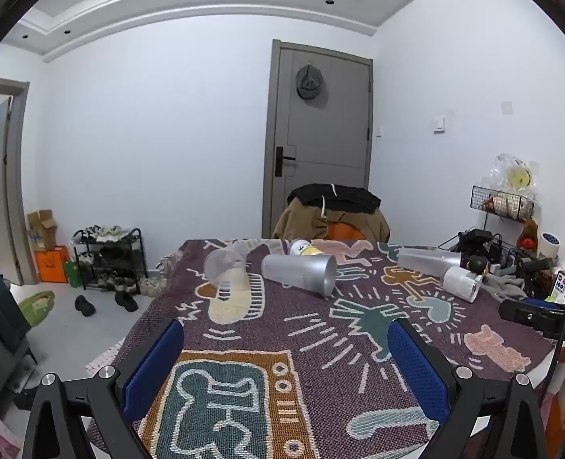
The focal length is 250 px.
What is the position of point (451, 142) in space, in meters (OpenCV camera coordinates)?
(0.902, -0.489, 1.024)

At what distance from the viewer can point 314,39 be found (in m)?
1.607

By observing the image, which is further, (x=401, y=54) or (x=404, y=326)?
(x=401, y=54)

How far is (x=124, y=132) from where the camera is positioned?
1567 mm

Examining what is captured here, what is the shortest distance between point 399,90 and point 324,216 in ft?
3.783

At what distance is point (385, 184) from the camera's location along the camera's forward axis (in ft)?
5.722

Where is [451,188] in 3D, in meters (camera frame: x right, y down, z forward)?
(0.894, -0.237, 1.061)

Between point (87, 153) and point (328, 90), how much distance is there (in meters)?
2.097

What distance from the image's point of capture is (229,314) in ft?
1.318

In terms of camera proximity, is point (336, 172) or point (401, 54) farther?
point (336, 172)

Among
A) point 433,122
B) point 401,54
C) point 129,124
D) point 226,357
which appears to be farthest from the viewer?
point 129,124

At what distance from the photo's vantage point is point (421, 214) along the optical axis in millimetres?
1333

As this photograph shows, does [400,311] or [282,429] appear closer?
[282,429]

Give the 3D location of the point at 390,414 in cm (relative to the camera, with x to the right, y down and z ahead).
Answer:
(12.6, 21.1, 20.3)

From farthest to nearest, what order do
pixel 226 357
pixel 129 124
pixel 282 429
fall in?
pixel 129 124 > pixel 226 357 > pixel 282 429

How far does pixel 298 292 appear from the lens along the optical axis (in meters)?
0.493

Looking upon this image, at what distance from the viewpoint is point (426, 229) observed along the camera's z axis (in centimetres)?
127.8

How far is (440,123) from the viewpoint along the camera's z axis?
108.9cm

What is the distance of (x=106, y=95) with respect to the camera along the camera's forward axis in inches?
56.34

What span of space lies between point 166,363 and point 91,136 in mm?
2289

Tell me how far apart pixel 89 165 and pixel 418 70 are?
8.529 feet

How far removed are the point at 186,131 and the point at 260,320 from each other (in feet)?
5.653

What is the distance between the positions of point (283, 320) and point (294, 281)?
10.9cm
